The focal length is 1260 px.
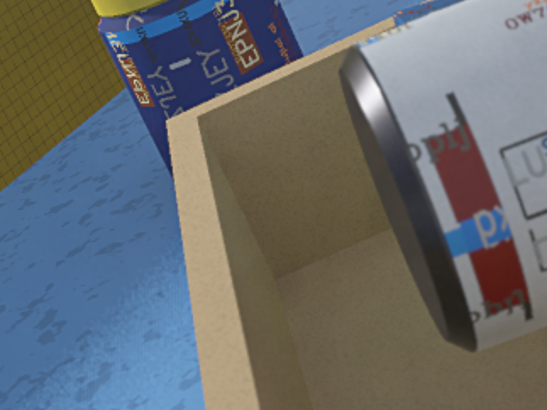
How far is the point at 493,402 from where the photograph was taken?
0.362 meters

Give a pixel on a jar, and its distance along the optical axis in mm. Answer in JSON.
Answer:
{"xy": [190, 21], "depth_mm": 554}

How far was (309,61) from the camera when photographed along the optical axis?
0.458 m

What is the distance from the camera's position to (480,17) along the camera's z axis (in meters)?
0.269

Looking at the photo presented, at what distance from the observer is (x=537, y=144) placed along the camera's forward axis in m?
0.253

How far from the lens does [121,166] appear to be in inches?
27.09

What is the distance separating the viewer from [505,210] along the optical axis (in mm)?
254

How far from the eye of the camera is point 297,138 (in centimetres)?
46.4

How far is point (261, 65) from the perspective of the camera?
571mm
